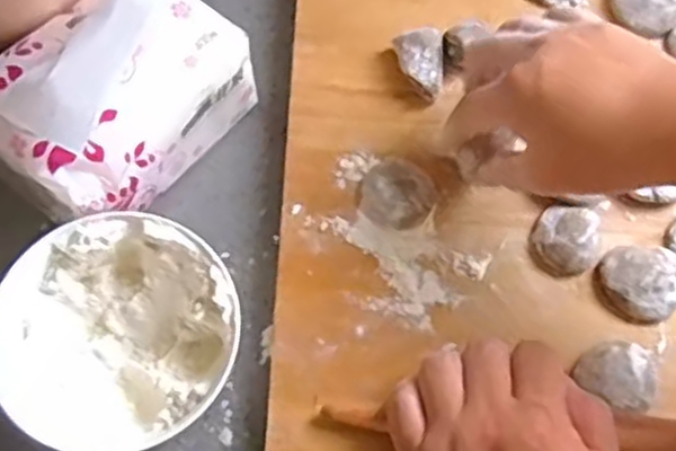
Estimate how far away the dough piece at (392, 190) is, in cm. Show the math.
Edge pixels: (357, 194), (436, 194)
Physical span ≈ 4.3 cm
Span in pixels = 436 − 357 = 79 px
Focal length ≈ 800 px
Distance = focal length × physical span / span in pixels = 800 × 4.3 / 79 = 43.5 cm
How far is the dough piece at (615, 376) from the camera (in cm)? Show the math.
Edge pixels: (571, 375), (658, 375)
Physical span ≈ 4.4 cm
Span in pixels = 658 − 571 = 87 px
Distance = focal length × physical span / span in pixels = 800 × 4.4 / 87 = 40.5 cm
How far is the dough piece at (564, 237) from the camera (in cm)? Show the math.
Edge pixels: (527, 241), (601, 241)
Physical span ≈ 4.0 cm
Span in pixels = 601 − 527 = 74 px
Distance = focal length × physical span / span in pixels = 800 × 4.0 / 74 = 43.2 cm
